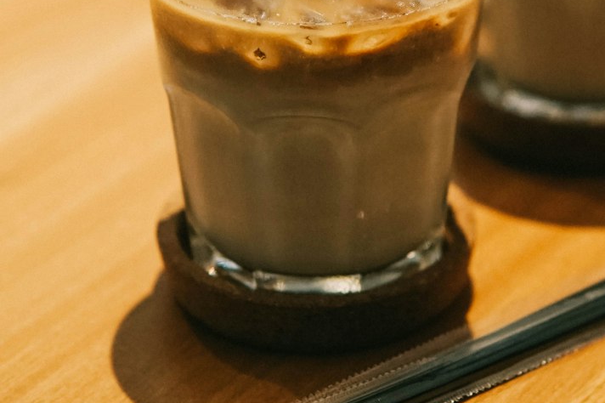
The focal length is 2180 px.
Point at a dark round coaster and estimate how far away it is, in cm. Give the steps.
Position in the image: (314, 309)
Opposite edges: (175, 297), (468, 289)
Span in the image = √((468 − 175)² + (297 − 289)²) = 293 px
Actual span ≈ 7.1 cm
Depth = focal length × actual span / span in the image = 2180 × 7.1 / 293 = 52.8 cm
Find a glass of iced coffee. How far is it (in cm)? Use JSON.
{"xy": [314, 65], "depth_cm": 51.1}
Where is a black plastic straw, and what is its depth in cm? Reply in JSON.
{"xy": [568, 317], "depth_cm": 54.4}
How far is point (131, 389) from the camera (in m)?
0.526
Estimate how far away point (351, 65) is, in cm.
51.3
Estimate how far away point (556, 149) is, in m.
0.616
